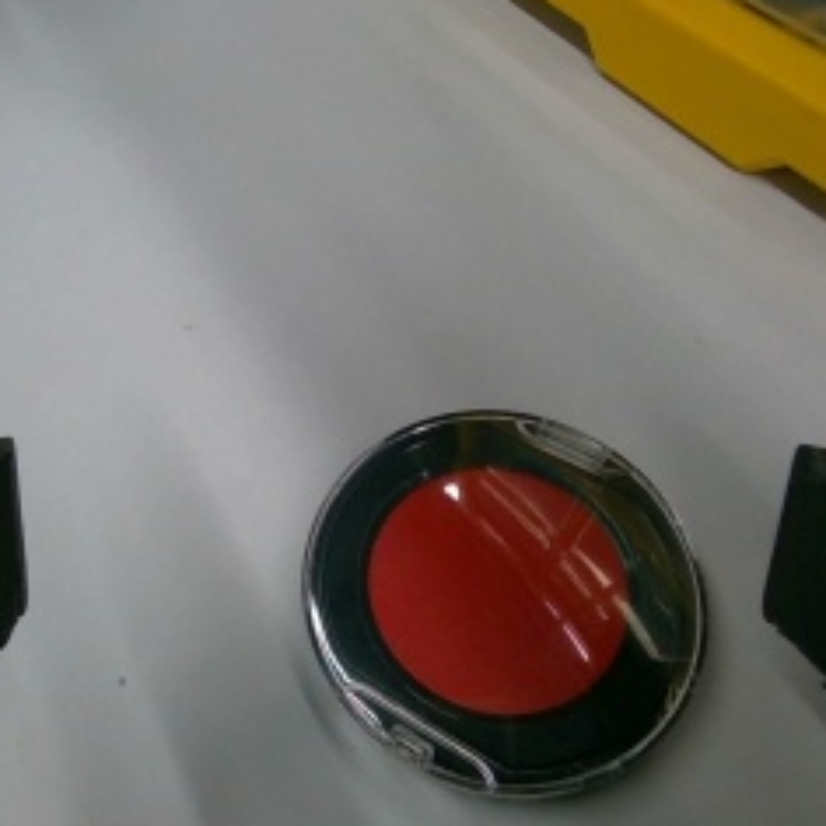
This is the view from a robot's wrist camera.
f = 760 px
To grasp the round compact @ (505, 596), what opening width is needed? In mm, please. 61 millimeters, roughly.
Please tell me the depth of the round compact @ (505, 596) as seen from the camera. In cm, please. I'd say 11.9 centimeters.
